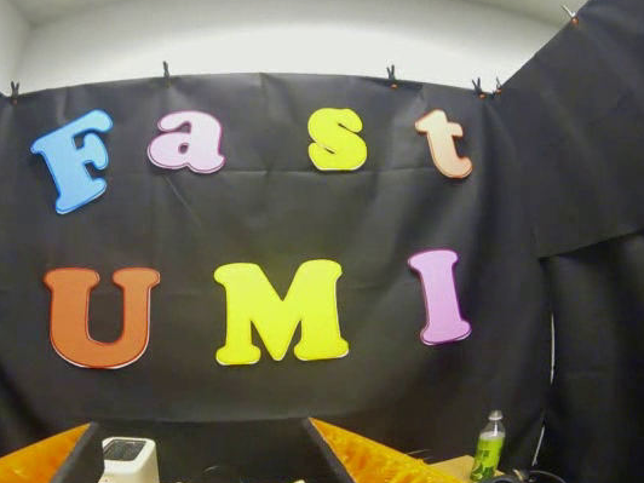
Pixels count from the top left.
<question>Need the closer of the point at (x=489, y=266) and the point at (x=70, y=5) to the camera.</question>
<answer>The point at (x=489, y=266).</answer>
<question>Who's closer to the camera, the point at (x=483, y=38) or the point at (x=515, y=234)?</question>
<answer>The point at (x=515, y=234).</answer>
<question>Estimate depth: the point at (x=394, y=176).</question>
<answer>1.17 meters.</answer>
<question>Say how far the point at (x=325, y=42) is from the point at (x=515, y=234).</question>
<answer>1.22 meters.</answer>
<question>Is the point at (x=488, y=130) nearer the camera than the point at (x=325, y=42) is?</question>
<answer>Yes.</answer>
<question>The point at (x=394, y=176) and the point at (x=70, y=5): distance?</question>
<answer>2.13 meters.</answer>
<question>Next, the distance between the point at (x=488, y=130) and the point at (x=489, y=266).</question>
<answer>0.57 meters.</answer>
